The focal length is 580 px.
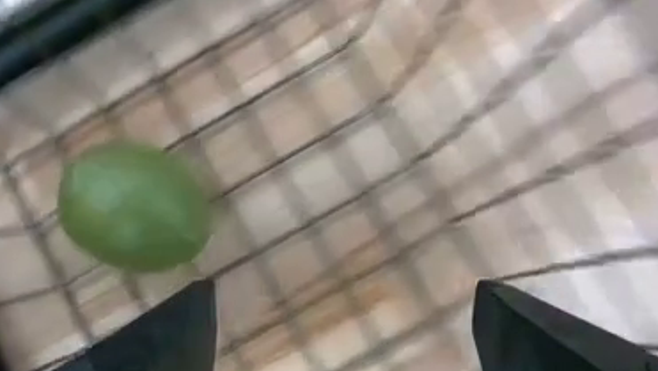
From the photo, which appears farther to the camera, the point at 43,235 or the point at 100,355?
the point at 43,235

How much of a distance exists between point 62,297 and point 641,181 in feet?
0.784

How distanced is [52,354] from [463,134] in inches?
7.53

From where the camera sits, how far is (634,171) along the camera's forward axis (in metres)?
0.235

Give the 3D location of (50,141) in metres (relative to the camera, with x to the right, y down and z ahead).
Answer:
(-0.119, -0.019, 0.238)

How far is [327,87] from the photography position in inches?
9.48

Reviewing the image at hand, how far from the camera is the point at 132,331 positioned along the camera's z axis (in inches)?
3.17

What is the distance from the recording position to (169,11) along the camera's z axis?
0.803 feet

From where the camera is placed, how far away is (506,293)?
0.325ft

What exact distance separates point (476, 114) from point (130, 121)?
0.471 ft

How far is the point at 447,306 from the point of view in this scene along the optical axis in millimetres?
228

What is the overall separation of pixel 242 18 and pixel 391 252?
0.116m

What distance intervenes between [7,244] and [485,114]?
0.206 meters

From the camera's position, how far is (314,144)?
0.779ft

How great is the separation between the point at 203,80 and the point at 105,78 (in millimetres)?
42

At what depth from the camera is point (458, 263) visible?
0.757 feet

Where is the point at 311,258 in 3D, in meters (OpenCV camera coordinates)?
(-0.007, 0.029, 0.232)

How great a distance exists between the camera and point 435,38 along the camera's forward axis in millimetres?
243

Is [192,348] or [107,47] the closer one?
[192,348]

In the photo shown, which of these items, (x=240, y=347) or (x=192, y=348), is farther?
(x=240, y=347)

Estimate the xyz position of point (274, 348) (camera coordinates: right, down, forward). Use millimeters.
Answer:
(-22, 65, 227)
